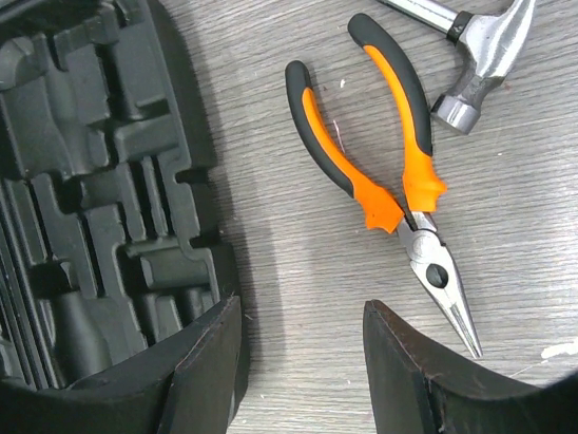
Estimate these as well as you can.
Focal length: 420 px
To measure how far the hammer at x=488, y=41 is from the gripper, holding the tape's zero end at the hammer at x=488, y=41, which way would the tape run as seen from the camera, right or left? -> Left.
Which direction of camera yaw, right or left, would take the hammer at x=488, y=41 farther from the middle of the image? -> Left.
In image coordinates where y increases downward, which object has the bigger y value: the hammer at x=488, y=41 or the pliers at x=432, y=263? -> The pliers.
